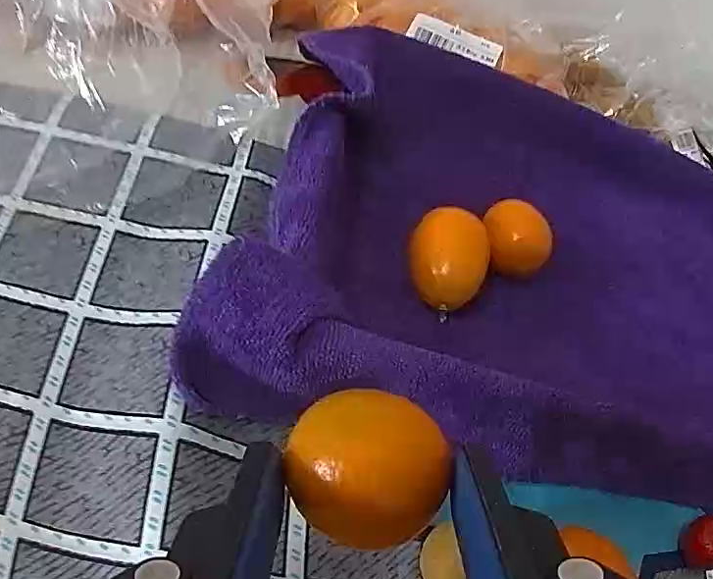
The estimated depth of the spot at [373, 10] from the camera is 337 mm.
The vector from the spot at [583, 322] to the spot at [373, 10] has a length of 221 mm.
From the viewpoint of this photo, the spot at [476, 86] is 308 mm away.
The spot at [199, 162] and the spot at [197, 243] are 46 mm apart.
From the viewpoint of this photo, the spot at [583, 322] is 251 mm away.
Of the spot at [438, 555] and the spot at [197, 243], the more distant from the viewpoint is the spot at [197, 243].
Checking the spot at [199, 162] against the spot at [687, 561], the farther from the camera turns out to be the spot at [199, 162].
